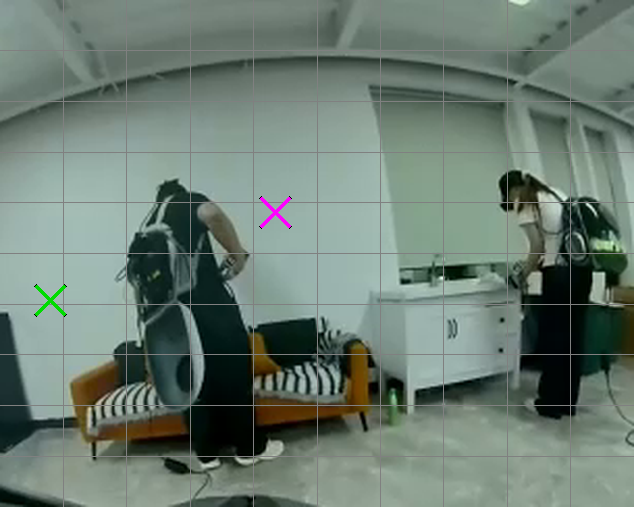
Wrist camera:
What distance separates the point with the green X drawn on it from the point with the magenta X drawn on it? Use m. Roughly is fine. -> About 1.9 m.
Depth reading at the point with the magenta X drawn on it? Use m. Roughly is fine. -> About 2.3 m.
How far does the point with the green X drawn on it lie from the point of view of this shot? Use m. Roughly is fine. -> About 1.9 m.
